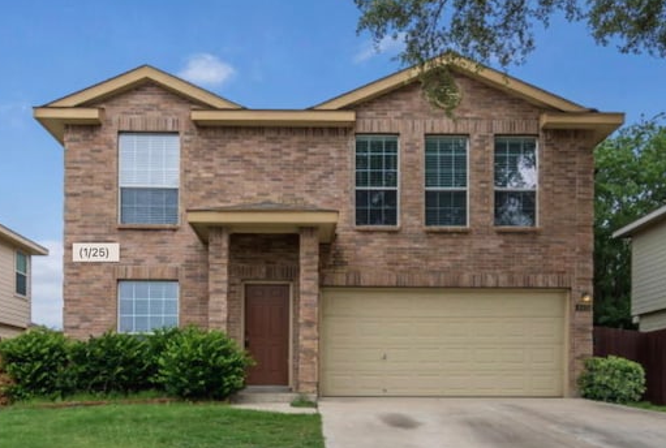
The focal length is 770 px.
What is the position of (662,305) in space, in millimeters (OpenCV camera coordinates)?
(4822, 1194, 11368)

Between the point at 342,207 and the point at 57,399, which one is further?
the point at 342,207

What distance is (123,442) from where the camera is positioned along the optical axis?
8154mm

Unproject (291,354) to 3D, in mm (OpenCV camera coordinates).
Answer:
(-739, 2320, 13578)

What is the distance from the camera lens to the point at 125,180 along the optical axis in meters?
13.8

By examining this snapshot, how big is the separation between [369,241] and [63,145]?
604 cm

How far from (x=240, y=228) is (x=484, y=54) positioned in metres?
5.18

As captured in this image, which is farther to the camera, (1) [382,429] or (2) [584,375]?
(2) [584,375]

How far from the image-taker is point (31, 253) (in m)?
20.2

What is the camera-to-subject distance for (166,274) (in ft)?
44.7

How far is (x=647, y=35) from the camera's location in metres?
9.13

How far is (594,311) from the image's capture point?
14367mm

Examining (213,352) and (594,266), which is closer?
(213,352)

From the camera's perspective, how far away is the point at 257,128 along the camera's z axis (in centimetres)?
1390

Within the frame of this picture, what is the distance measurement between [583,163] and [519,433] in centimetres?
644

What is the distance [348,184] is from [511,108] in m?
3.26

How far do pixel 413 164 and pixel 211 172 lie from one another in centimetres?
364

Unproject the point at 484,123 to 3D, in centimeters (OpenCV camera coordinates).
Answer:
(273, -182, 1405)

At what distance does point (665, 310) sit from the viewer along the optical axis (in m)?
11.4

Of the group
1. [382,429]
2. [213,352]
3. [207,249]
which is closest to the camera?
[382,429]

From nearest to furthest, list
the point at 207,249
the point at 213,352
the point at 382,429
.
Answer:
the point at 382,429 → the point at 213,352 → the point at 207,249

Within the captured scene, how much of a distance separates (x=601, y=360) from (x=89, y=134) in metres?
9.85

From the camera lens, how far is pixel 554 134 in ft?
46.2
